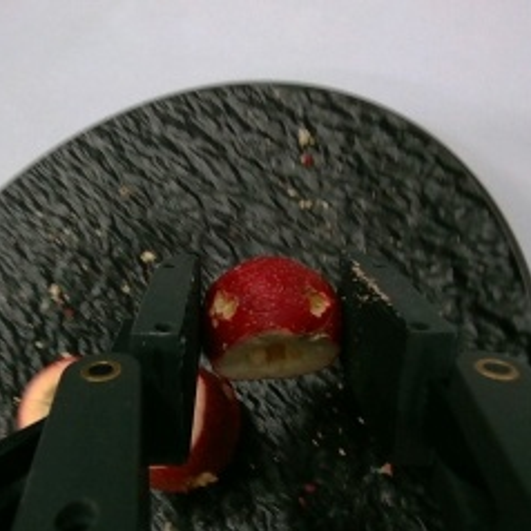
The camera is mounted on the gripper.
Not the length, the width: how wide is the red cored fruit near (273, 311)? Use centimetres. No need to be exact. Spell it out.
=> three centimetres
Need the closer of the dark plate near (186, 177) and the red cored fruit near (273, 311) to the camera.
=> the red cored fruit
